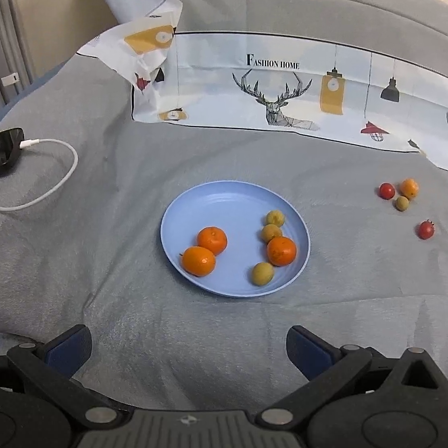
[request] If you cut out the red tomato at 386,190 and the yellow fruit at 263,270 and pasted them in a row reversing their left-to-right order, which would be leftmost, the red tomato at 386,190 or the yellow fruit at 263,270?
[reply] the red tomato
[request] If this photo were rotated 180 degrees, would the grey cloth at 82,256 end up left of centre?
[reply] no
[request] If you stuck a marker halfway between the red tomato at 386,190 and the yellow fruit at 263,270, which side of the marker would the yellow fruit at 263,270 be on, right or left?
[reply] left
